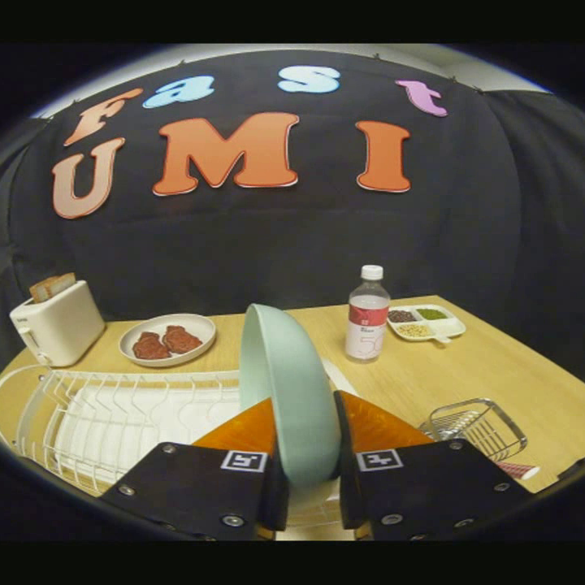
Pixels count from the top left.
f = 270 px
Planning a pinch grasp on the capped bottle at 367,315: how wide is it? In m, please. 0.06 m or so.
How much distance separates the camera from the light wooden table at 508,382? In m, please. Depth: 0.31 m.
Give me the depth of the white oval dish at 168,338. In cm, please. It's roughly 44 cm from the lens.
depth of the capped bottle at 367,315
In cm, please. About 38 cm from the camera.
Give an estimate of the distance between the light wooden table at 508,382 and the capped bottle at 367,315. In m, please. That's roughly 0.27 m.
